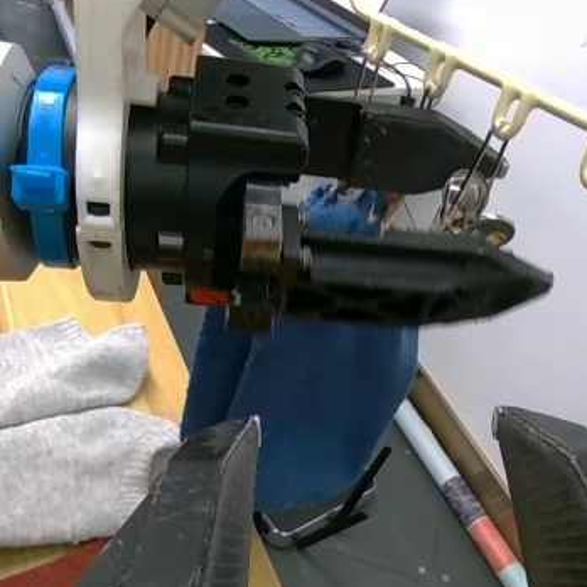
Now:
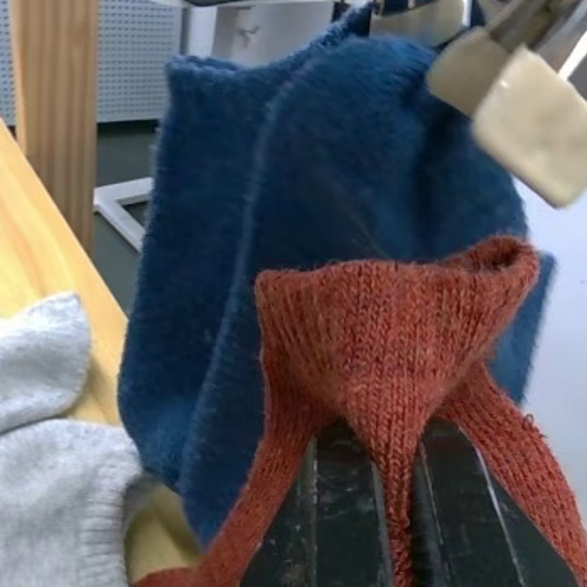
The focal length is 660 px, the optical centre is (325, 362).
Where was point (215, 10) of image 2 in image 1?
hidden
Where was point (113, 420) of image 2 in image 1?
[155, 412]
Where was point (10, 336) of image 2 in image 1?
[96, 348]
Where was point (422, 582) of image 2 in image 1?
on the gripper
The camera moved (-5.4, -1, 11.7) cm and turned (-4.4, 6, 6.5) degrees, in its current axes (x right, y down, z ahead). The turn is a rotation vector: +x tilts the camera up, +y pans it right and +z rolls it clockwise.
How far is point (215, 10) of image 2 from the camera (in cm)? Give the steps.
Same point in image 1: hidden, so can't triangulate
Depth ≈ 88.6 cm
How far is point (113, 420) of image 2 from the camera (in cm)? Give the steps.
Same point in image 1: (155, 412)
Lens distortion: small
Without the rotation = (155, 412) rotated by (4.4, -6, -6.5) degrees = (84, 386)
Parallax in y = 386 − 420 = -34 px
Pixels from centre = 386 − 362 = 24 px
Depth = (focal length × move down − pixels from centre × move ahead) ÷ parallax = (660 × (-1) − 24 × 11.7) ÷ (-34) = (-660 − 280.8) ÷ (-34) = -940.8 ÷ (-34) = 27.7 cm
